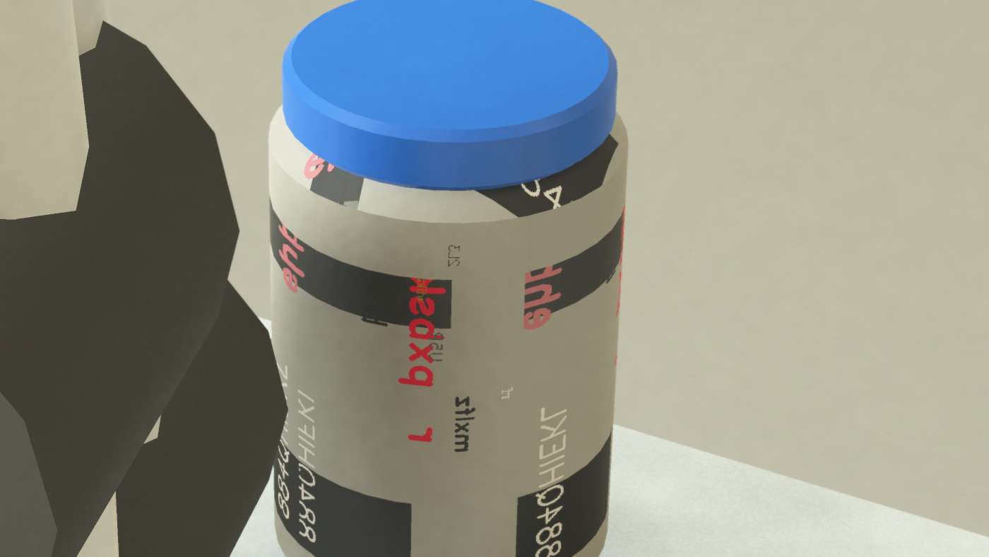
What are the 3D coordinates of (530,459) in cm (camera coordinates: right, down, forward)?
(0.8, 4.1, 68.2)

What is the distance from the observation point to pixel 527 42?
0.676 m

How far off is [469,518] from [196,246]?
196mm

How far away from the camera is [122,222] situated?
48.0cm

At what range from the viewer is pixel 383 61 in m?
0.666

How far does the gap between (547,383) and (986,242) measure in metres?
1.971

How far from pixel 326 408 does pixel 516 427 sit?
1.73 inches

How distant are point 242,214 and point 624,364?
0.401m

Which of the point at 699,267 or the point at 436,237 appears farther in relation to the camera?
the point at 699,267

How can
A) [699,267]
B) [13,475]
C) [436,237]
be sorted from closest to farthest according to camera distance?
[13,475], [436,237], [699,267]

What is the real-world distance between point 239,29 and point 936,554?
2240mm

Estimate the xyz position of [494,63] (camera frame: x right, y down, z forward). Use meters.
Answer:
(0.000, -0.048, 0.667)

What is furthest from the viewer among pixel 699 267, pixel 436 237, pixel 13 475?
pixel 699 267

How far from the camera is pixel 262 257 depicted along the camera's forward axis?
100.21 inches

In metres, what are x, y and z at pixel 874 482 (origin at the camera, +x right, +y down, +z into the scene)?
(0.290, 0.156, 2.276)

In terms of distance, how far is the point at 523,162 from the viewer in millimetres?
645

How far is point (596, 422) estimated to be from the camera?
0.696 m

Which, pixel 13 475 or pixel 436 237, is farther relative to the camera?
pixel 436 237

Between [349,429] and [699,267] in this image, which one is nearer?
[349,429]

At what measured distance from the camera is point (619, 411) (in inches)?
92.60

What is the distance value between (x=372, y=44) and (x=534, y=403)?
8.9 cm

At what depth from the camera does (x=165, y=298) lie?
0.490 metres

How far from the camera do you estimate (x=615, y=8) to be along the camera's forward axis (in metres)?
2.989
